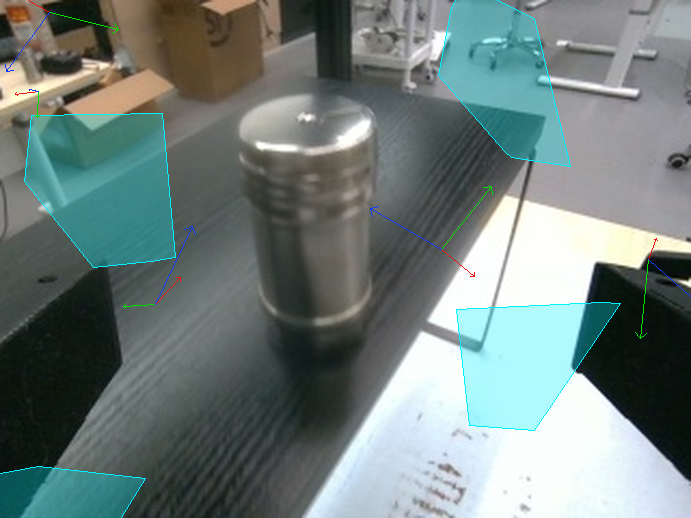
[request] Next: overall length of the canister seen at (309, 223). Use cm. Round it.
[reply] 8
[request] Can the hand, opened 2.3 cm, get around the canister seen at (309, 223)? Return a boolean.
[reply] False
